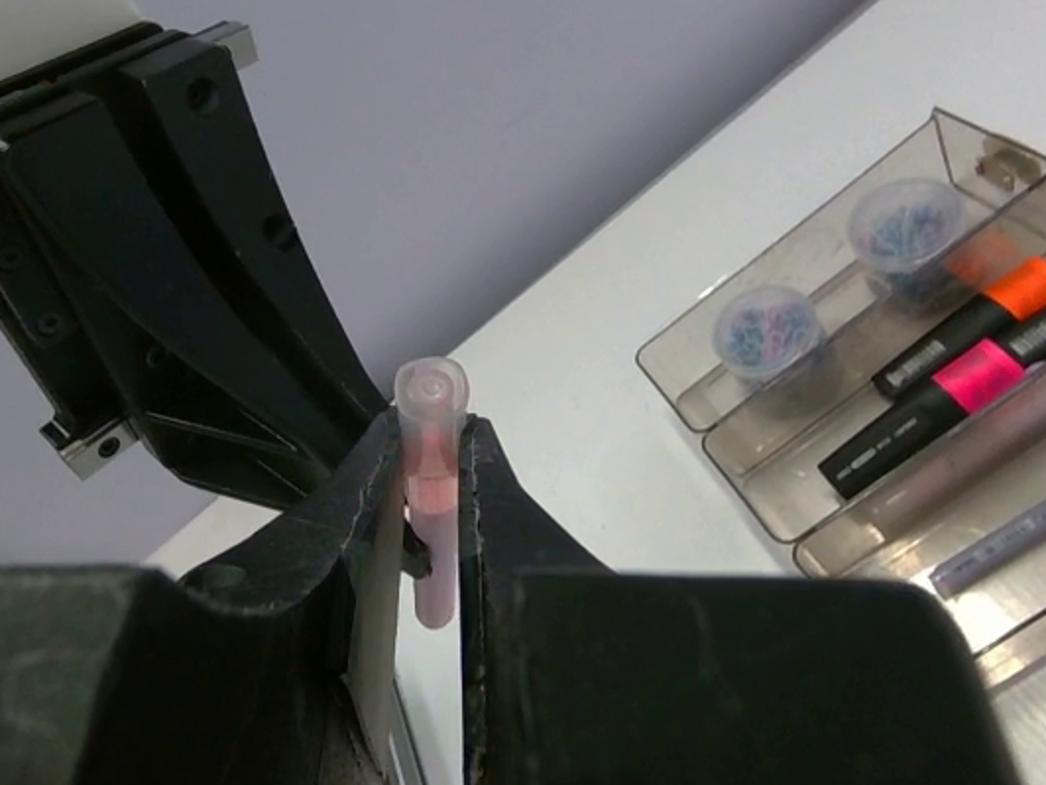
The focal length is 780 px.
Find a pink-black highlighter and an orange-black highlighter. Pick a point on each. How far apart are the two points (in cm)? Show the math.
Pink-black highlighter: pixel (989, 370), depth ≈ 38.0 cm
Orange-black highlighter: pixel (1033, 284), depth ≈ 40.5 cm
Offset in the image plane ≈ 6.0 cm
Depth offset = 40.5 − 38.0 = 2.5 cm
Distance = √(offset in the image plane² + depth offset²) = √(6.0² + 2.5²) = 6.5 cm
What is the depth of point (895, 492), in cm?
39.0
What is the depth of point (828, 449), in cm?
43.9
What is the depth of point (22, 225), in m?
0.156
